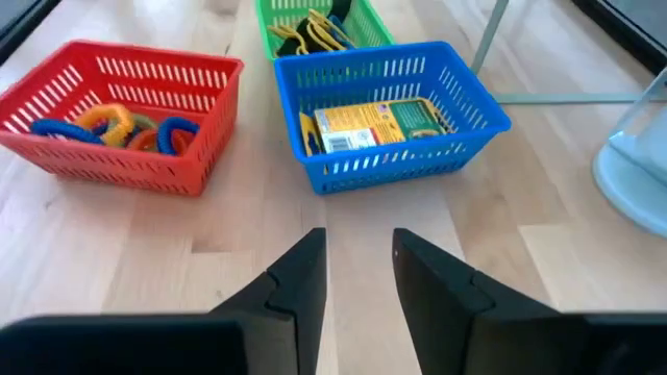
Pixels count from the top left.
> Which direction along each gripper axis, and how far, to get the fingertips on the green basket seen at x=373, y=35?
right 3.1 cm, up 7.9 cm and forward 28.6 cm
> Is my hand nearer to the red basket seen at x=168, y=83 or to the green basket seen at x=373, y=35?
the red basket
